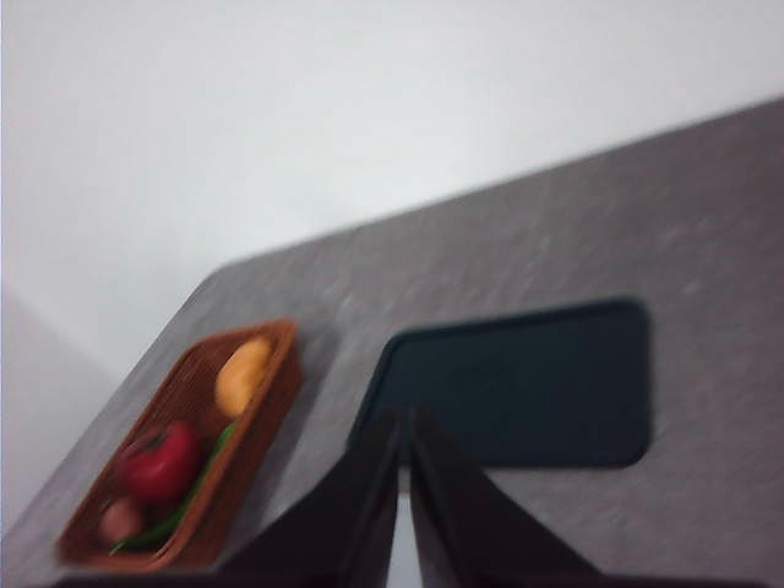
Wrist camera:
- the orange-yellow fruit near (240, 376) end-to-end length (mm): 89
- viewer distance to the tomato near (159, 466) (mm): 549
